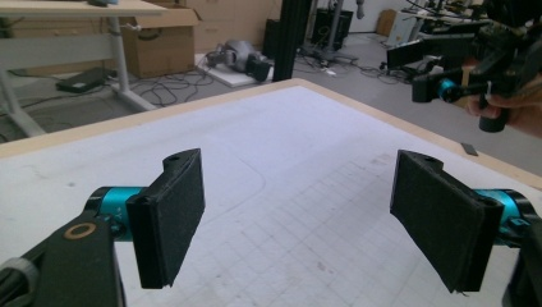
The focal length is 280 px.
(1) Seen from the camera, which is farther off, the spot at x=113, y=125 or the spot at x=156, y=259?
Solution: Farther: the spot at x=113, y=125
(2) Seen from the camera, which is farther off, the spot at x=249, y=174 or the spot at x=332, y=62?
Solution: Farther: the spot at x=332, y=62
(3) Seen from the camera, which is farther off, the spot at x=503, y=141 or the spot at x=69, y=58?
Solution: Farther: the spot at x=503, y=141
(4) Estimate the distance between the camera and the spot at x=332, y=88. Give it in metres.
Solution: The spot at x=332, y=88 sits about 2.66 metres away.
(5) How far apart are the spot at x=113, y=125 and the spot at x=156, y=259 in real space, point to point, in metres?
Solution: Around 0.42 metres.
